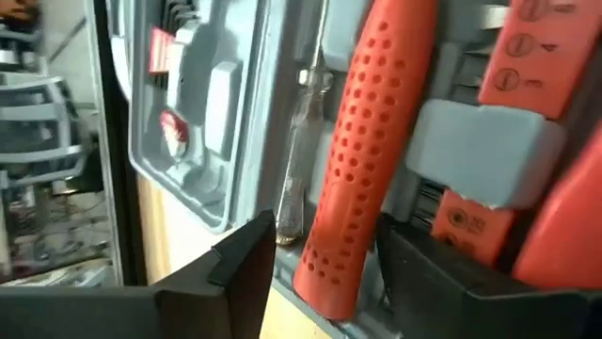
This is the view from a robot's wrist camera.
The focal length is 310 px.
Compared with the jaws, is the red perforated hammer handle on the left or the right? right
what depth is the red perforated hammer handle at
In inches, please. 3.1 inches
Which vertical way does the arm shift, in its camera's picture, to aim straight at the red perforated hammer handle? up
